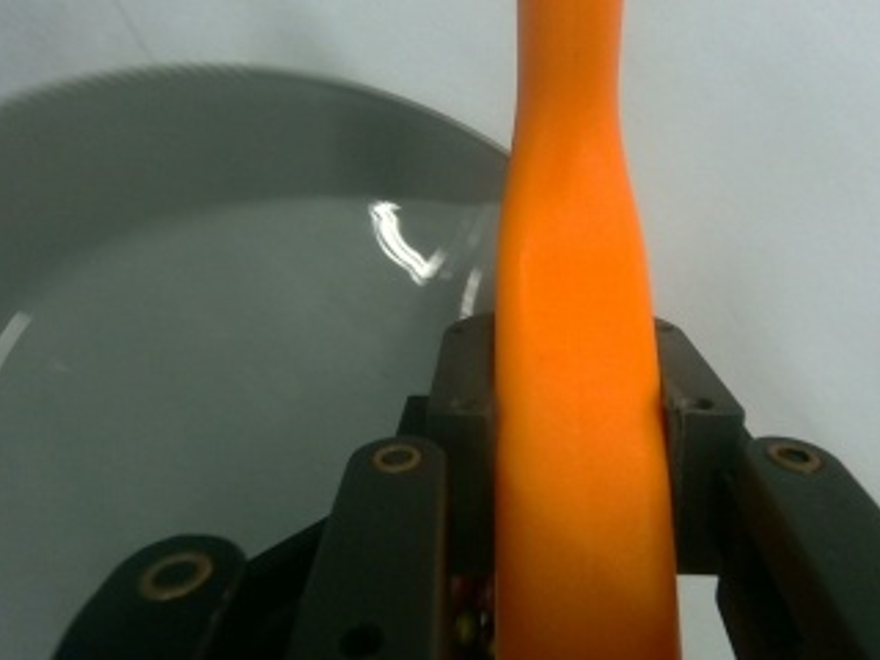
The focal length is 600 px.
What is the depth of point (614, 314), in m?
0.087
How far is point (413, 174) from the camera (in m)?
0.172
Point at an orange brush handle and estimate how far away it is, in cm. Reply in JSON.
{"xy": [584, 556], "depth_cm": 7.3}
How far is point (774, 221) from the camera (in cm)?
17.2
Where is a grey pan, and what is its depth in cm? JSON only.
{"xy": [207, 229], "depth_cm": 16.6}
